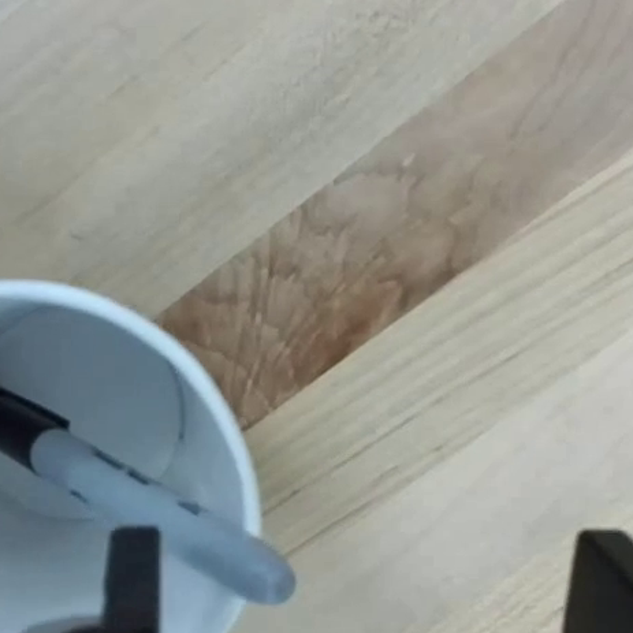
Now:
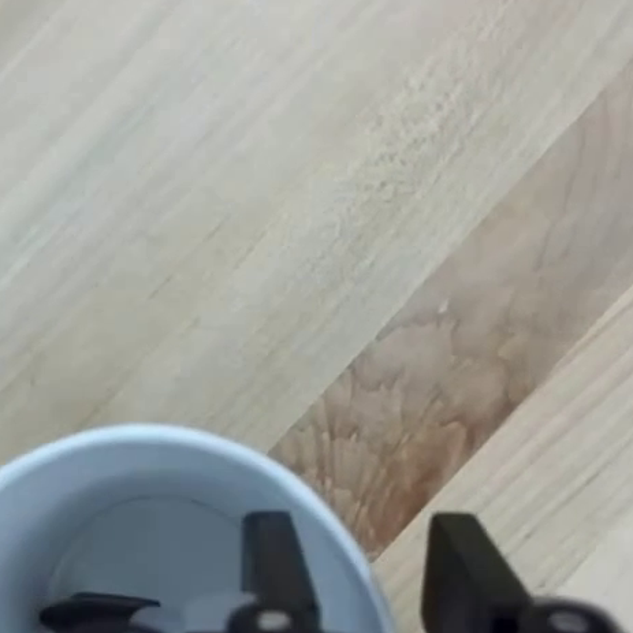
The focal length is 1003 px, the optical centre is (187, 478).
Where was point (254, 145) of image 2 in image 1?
out of view
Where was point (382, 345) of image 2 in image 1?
[338, 188]
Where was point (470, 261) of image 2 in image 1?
[447, 116]
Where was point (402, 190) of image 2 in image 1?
[395, 24]
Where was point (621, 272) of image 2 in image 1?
[593, 156]
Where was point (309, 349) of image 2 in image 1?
[265, 179]
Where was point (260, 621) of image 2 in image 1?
on the gripper
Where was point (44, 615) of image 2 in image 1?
out of view
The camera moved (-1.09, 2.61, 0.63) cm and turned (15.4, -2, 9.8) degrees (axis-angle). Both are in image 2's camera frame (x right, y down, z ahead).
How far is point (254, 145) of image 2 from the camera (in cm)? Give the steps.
Match in image 1: out of view, so can't triangulate
Estimated depth ≈ 28.0 cm
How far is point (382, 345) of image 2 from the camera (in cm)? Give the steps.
Match in image 1: (338, 188)
Lens distortion: small
With the camera's turn undone = (338, 188) rotated by (-15.4, 2, -9.8) degrees = (340, 440)
Disparity in y = 440 - 345 = 95 px
Pixels from centre = 440 - 478 = -38 px
Depth = (focal length × move down - pixels from centre × move ahead) / disparity = (1003 × 2.61 - (-38) × 0.63) / 95 = (2617.83 - (-23.94)) / 95 = 2641.77 / 95 = 27.8 cm
